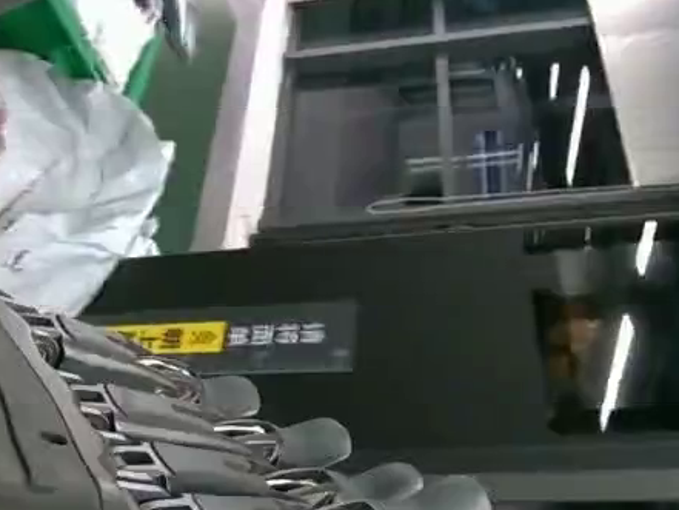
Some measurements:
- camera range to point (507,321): 36.8 cm
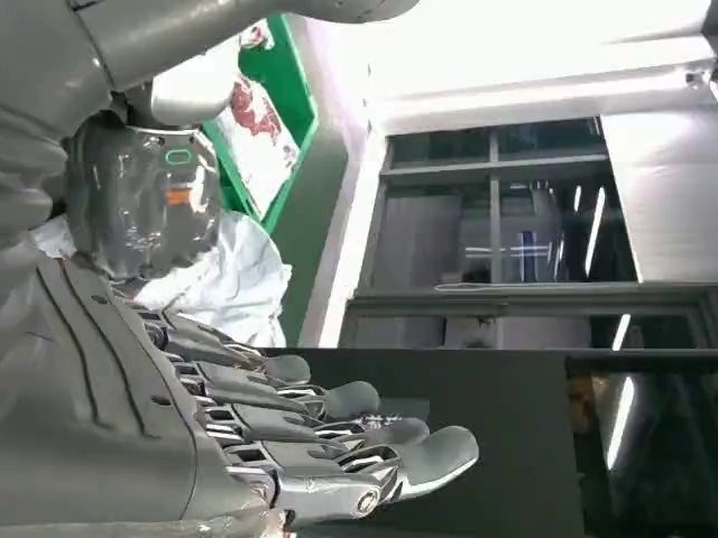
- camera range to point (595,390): 34.0 cm
